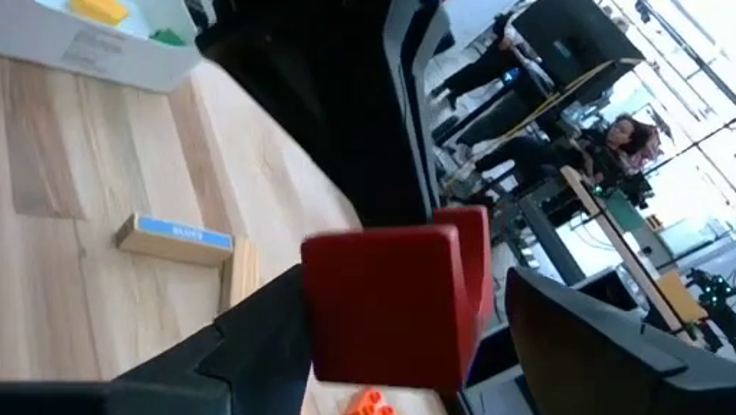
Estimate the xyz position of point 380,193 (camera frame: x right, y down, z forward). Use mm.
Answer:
(4, -4, 130)

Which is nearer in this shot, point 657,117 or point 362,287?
point 362,287

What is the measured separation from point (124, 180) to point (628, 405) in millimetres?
361

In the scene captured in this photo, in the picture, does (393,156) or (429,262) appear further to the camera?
(393,156)

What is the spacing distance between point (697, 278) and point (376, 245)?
144.62 inches

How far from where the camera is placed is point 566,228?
3.219 meters

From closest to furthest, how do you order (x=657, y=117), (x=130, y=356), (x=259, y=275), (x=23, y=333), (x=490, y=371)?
(x=23, y=333) < (x=130, y=356) < (x=259, y=275) < (x=490, y=371) < (x=657, y=117)

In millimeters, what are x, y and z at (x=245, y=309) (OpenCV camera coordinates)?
(-21, 18, 81)

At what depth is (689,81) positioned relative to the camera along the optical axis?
3558 mm

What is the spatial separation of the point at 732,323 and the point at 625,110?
1787 millimetres

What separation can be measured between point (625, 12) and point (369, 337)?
457.4 cm

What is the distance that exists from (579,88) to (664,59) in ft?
3.242

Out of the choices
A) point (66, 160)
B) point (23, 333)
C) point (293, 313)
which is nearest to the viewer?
point (293, 313)

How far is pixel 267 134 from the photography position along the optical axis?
1.743 feet

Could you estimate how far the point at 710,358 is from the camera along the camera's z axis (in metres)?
0.063

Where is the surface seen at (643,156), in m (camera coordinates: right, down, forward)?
(2.048, -0.382, 3.421)

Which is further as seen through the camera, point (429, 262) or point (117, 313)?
point (117, 313)

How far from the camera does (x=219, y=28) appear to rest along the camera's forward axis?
0.380ft

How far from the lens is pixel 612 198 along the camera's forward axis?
10.628ft

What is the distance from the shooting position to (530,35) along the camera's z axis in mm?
3373

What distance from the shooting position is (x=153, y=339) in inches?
11.63

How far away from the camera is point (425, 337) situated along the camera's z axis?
89mm
